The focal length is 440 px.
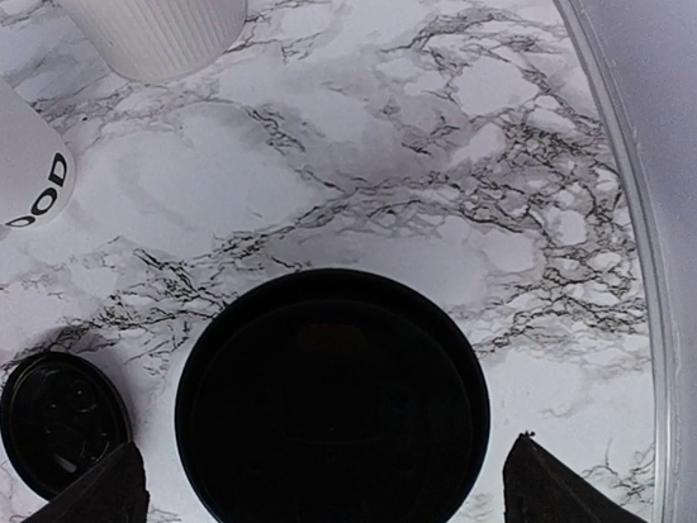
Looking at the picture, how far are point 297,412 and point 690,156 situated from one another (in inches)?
11.12

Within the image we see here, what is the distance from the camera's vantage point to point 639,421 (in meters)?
0.22

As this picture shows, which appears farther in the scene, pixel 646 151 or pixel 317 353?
pixel 646 151

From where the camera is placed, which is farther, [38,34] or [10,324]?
[38,34]

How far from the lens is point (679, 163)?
0.747ft

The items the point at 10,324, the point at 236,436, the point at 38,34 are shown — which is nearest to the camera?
the point at 236,436

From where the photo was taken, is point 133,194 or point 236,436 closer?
point 236,436

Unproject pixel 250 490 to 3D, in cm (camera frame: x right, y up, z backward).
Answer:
(-2.6, -6.2, -10.6)

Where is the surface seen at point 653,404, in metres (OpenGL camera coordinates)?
(0.197, -0.092, -0.225)

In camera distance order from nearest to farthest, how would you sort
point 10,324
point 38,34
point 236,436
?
point 236,436 → point 10,324 → point 38,34

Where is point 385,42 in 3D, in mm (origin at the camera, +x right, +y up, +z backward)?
(25, 136, -249)

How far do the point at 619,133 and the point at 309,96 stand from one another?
8.11 inches

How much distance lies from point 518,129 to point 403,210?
9.1 cm

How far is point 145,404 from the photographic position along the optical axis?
215 millimetres

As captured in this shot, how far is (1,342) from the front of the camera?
0.21 meters

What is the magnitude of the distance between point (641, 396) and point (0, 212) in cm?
38.7

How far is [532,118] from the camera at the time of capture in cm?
24.6

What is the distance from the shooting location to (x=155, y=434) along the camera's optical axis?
21.3 centimetres

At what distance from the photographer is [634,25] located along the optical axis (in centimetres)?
23.8

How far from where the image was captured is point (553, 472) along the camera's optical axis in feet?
0.25

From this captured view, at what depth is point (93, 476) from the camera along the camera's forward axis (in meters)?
0.07

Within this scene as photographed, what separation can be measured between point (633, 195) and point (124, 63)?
0.33 metres

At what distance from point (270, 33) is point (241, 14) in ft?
0.07
